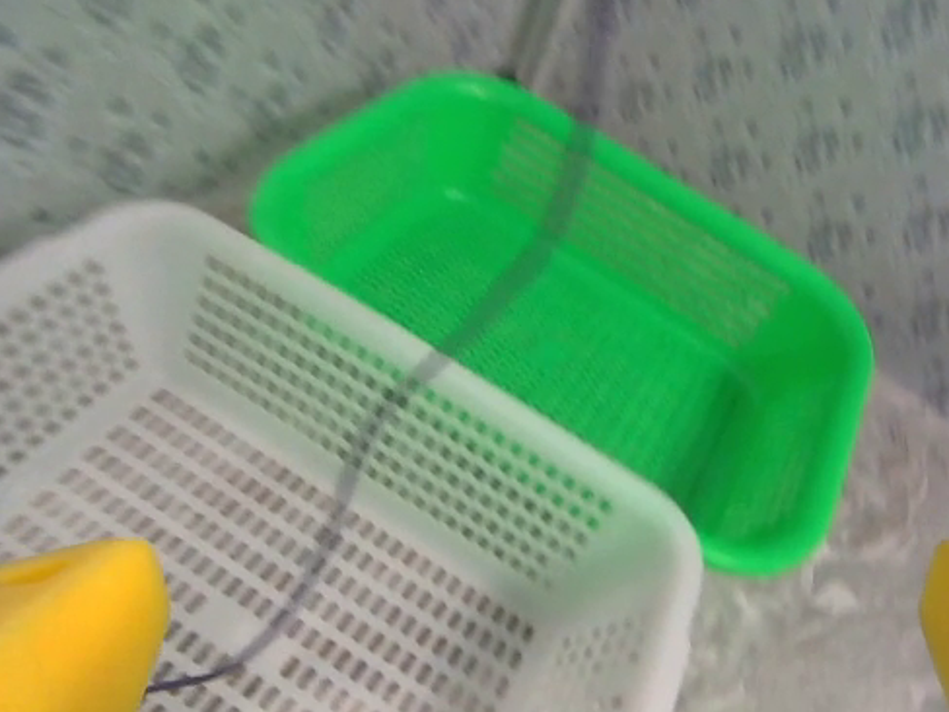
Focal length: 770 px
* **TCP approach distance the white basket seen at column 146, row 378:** 30.1 centimetres
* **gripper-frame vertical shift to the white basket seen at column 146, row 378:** down by 15.8 centimetres
